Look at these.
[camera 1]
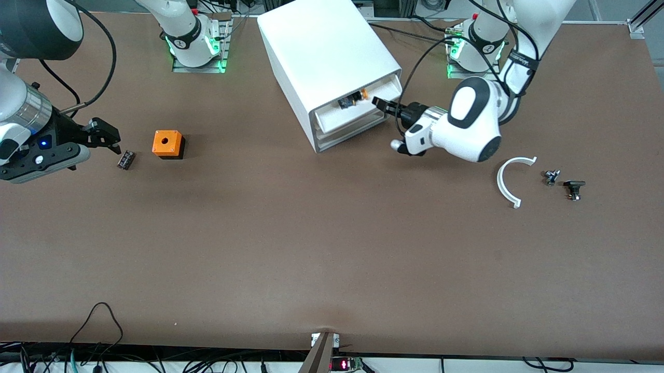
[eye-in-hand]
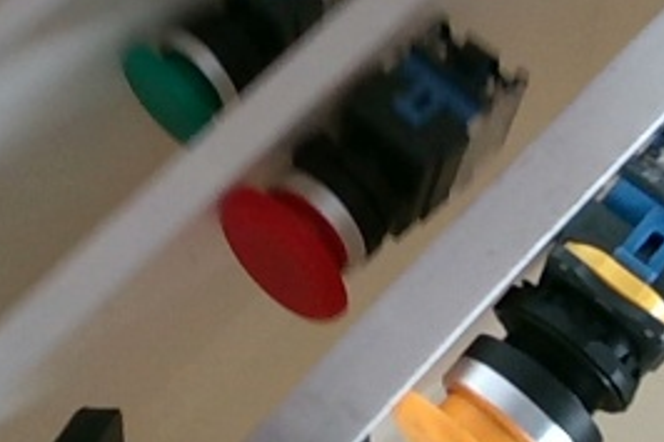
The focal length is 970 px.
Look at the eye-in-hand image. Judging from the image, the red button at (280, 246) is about 3.7 cm long.
